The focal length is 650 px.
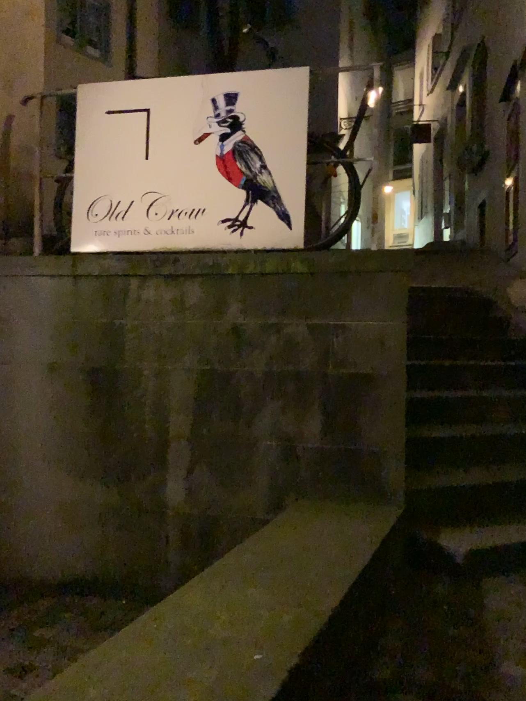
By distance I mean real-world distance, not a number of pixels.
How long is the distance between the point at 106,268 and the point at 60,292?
29cm

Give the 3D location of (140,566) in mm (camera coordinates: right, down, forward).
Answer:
(-621, 1096, 3327)

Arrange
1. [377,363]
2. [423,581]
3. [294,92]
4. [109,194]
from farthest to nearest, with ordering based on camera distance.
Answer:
[109,194], [294,92], [377,363], [423,581]

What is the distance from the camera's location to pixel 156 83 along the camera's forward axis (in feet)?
11.2

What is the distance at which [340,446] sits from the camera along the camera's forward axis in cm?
307

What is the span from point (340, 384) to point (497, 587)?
1.08 m

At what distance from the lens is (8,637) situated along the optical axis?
9.29 feet

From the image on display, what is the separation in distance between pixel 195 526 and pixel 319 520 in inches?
32.2

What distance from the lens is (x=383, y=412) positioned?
3.02 meters

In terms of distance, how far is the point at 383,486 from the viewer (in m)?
3.01

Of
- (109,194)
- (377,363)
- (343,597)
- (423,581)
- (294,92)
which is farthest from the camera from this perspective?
(109,194)

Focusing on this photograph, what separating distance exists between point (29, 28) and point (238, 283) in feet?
6.39

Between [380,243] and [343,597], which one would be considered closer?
[343,597]

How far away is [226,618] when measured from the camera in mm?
1737

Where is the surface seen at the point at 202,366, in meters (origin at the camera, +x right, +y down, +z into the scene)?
(-0.30, 0.08, 3.24)

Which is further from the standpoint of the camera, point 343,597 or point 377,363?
point 377,363

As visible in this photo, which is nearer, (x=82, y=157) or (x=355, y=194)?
(x=355, y=194)

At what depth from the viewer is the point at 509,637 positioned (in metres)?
2.28

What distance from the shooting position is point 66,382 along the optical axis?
3422 mm

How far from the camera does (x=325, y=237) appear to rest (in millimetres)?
3292

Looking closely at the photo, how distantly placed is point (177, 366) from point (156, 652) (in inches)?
72.4

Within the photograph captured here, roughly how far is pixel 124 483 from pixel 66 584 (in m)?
0.62

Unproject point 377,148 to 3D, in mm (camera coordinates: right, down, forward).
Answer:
(559, -989, 3163)
